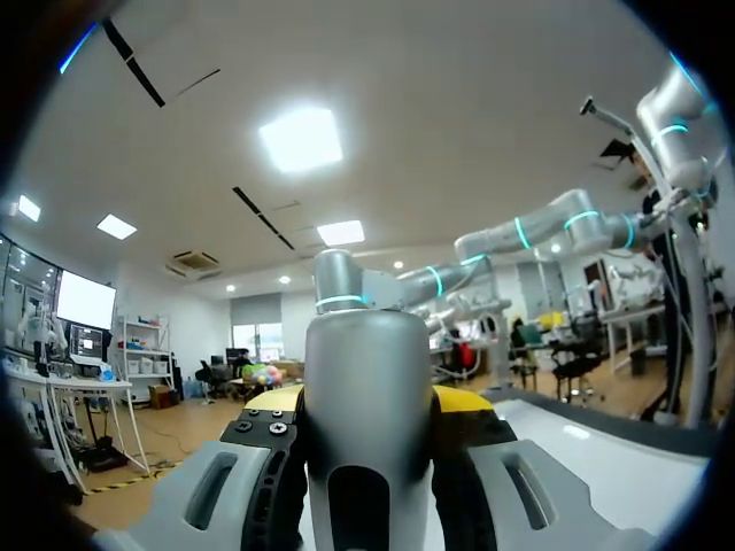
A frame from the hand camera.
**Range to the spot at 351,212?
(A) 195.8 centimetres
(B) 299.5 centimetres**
(B) 299.5 centimetres

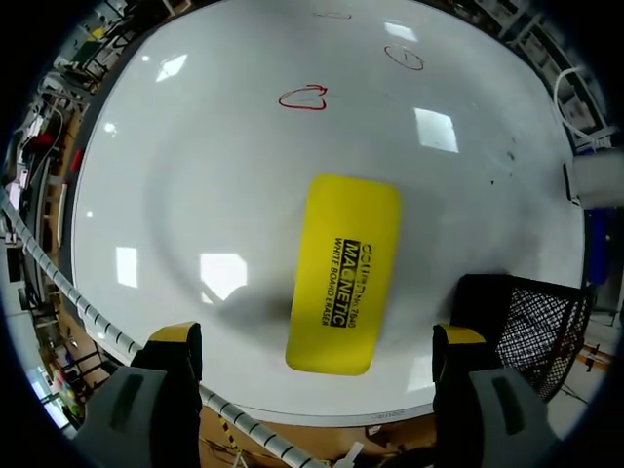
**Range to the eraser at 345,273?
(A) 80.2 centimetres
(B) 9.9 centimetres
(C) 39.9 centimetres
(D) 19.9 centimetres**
(B) 9.9 centimetres

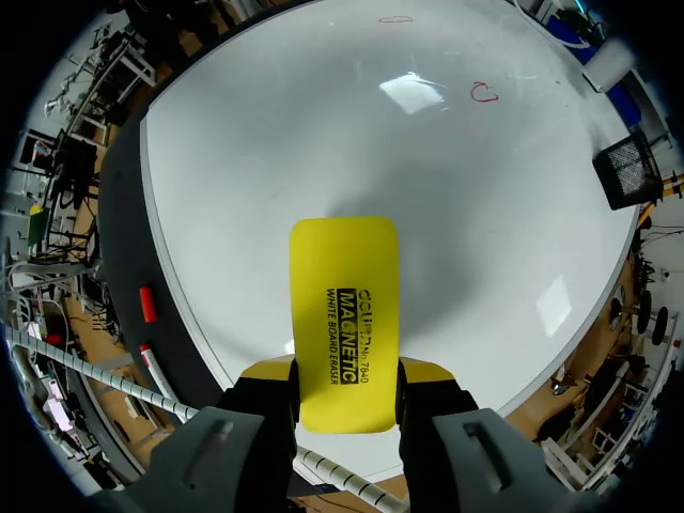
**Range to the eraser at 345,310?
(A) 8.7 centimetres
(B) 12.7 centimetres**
(A) 8.7 centimetres

